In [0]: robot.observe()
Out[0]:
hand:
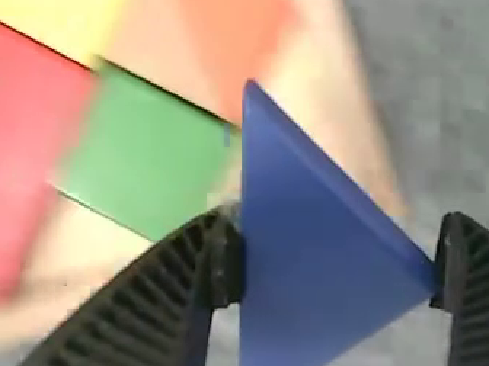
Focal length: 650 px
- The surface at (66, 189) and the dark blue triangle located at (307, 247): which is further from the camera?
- The surface at (66, 189).
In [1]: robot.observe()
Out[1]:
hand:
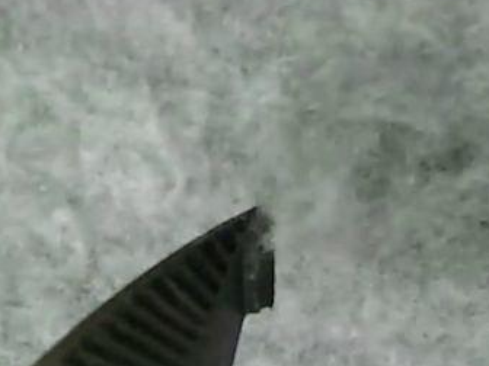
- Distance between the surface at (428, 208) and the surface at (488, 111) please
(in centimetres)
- It's about 2.2 cm.
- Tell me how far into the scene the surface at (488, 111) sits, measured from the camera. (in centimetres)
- Approximately 10.8 cm.
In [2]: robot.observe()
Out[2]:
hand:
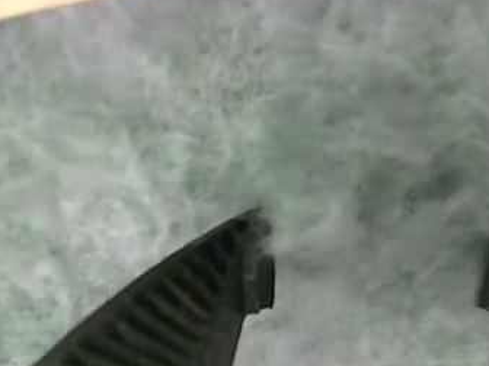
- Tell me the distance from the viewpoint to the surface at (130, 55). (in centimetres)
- The camera is 10.9 cm from the surface at (130, 55).
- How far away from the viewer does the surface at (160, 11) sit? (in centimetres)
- That's 10.5 cm.
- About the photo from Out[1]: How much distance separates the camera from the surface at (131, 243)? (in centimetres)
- The depth is 13.1 cm.
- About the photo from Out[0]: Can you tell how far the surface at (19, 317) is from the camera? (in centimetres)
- About 18.5 cm.
